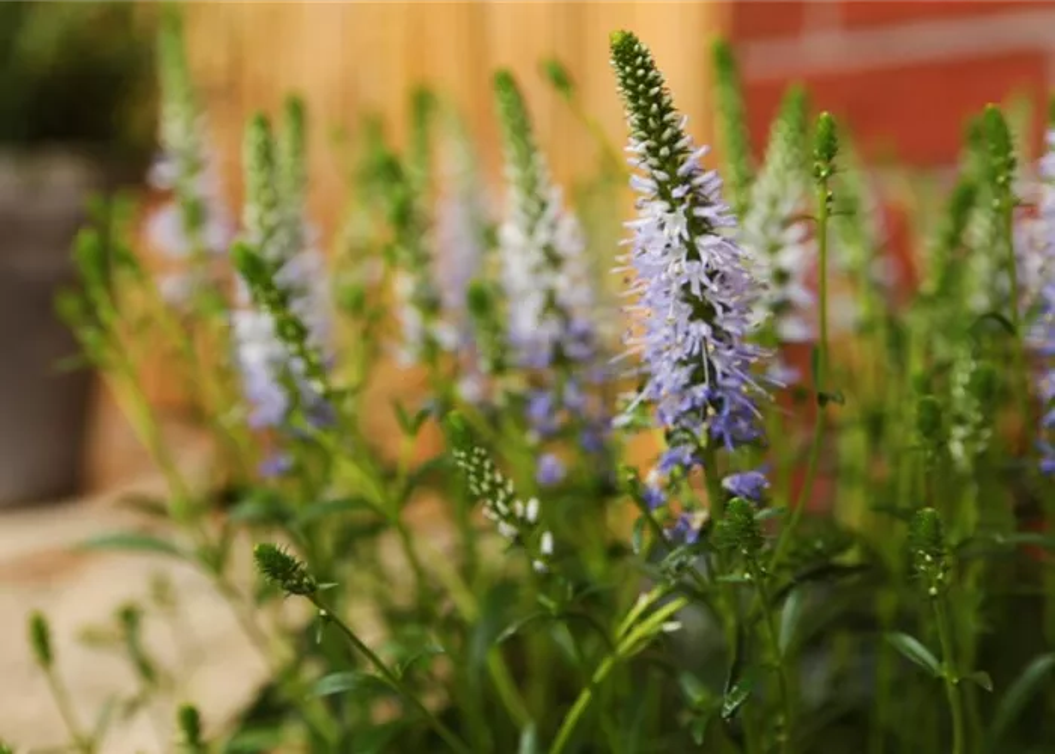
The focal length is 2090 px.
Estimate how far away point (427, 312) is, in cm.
65.0
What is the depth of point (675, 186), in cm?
45.9
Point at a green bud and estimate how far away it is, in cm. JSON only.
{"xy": [731, 122], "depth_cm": 58.2}
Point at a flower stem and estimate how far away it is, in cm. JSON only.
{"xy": [817, 377], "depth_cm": 50.2}
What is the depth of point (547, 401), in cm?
61.2
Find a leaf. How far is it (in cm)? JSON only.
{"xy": [133, 543], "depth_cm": 62.2}
